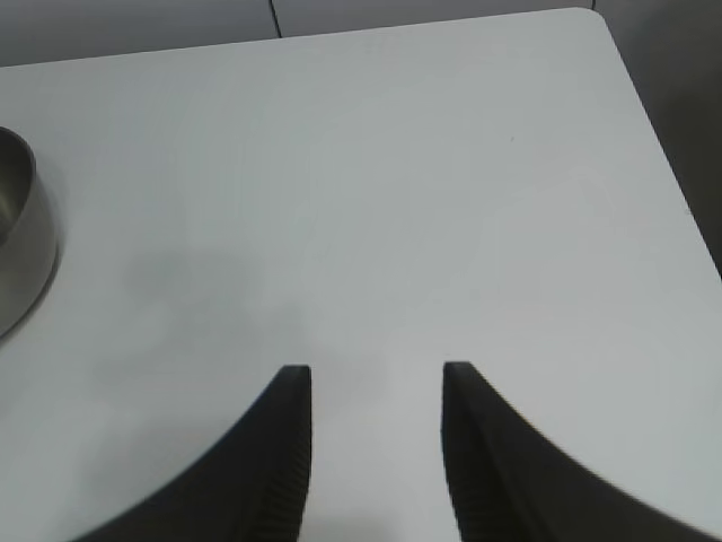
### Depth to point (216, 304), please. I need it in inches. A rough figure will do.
15

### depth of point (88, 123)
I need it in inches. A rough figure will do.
20

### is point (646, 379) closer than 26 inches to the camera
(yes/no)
yes

